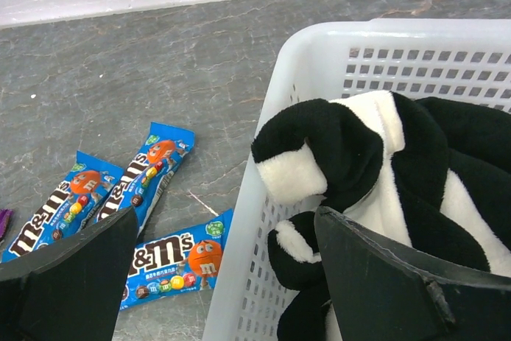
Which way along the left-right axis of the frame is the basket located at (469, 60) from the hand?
Right.
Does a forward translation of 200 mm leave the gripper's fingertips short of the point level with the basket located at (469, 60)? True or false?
False.
